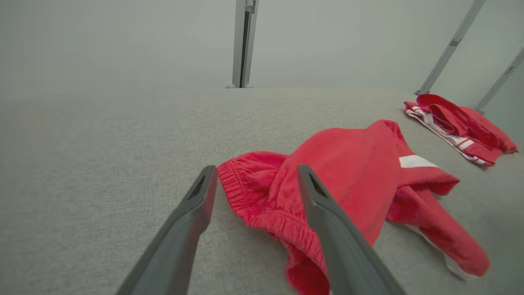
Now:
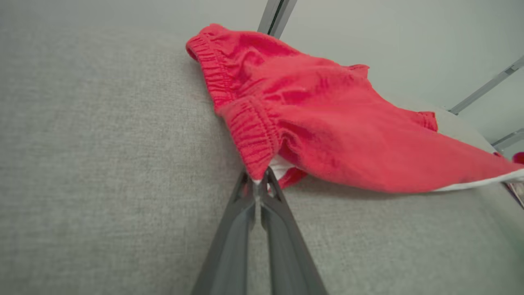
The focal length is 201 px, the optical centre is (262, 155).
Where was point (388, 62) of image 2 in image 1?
[352, 66]
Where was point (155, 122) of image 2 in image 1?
[188, 119]
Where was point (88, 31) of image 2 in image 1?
[153, 96]
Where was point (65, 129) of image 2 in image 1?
[158, 125]
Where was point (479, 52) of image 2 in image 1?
[430, 33]
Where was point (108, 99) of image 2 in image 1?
[169, 116]
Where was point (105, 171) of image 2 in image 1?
[174, 133]
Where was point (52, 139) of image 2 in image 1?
[155, 128]
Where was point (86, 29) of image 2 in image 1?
[152, 96]
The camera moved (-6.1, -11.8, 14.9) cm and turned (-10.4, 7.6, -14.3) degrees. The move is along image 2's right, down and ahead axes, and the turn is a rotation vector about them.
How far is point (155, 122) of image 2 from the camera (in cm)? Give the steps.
In image 1: (188, 119)
Lens distortion: small
Without the rotation = (188, 119) rotated by (10.4, -7.6, 14.3) degrees = (168, 53)
Shift in y = 53 - 122 = -69 px
Pixels from centre = 53 - 155 = -102 px
Depth = (focal length * move down - pixels from centre * move ahead) / shift = (201 * (-11.8) - (-102) * 14.9) / (-69) = (-2371.8 - (-1519.8)) / (-69) = -852 / (-69) = 12.3 cm
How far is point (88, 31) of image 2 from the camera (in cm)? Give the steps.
In image 1: (153, 96)
Lens distortion: too large to triangulate
Estimated depth: about 15.2 cm
